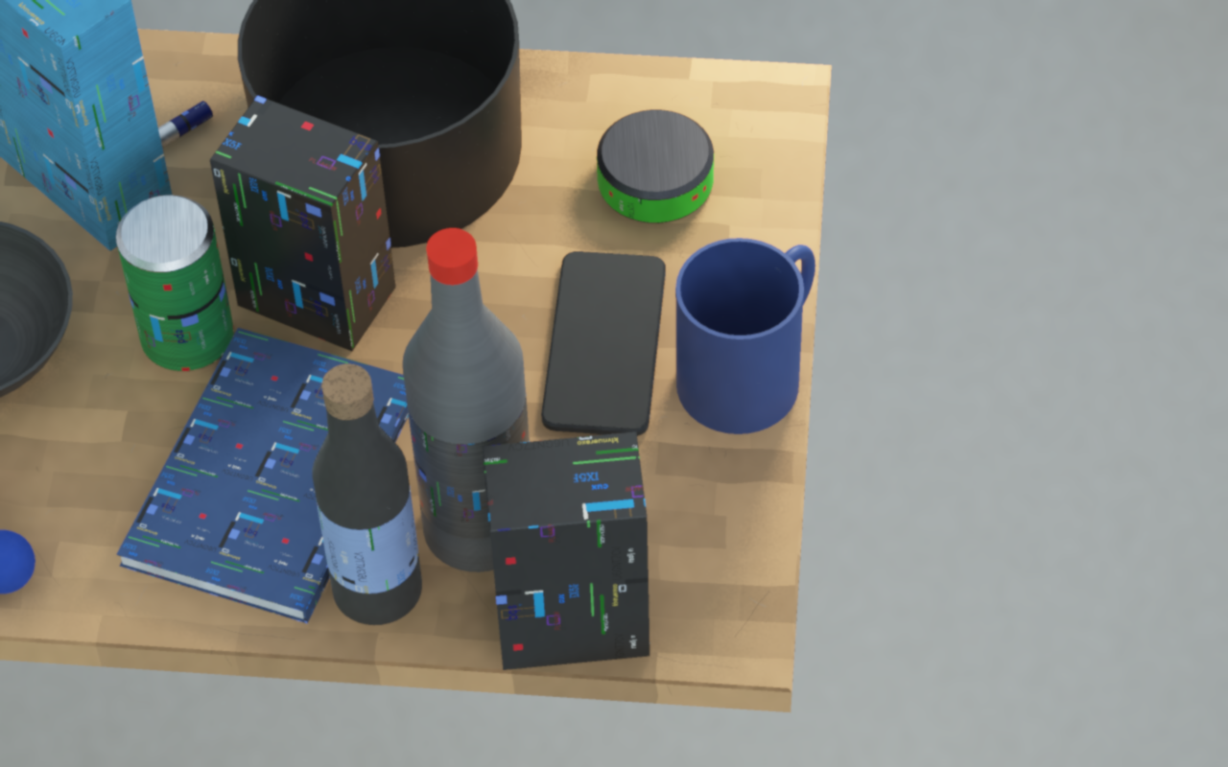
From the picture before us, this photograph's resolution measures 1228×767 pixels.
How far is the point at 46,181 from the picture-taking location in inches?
89.09

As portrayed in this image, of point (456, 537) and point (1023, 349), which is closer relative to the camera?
point (456, 537)

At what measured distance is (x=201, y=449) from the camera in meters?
2.131

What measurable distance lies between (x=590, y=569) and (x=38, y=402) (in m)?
0.457

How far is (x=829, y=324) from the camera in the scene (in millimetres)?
3295

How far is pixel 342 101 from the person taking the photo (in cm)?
232.7

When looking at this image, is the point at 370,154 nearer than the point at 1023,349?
Yes

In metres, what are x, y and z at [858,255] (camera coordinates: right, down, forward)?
(0.262, -0.137, 3.349)

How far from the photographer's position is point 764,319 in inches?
85.46

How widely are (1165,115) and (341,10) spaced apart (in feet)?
4.590

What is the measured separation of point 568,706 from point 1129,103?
3.214ft

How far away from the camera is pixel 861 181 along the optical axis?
11.182ft

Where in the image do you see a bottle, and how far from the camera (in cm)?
(460, 403), 193.3 cm

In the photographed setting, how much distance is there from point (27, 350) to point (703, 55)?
1463 mm

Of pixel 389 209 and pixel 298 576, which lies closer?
pixel 298 576

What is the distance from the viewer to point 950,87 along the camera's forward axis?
348.5cm

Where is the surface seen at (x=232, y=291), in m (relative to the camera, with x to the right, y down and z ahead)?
(-0.272, -0.065, 2.229)

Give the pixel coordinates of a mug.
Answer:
(741, 305)

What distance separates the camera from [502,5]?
2.246 m
